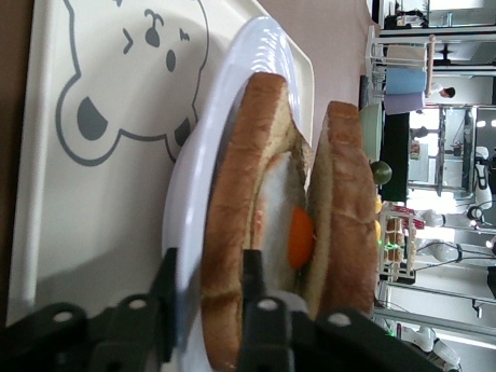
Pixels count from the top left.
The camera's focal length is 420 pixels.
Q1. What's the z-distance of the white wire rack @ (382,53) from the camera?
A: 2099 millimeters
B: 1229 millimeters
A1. B

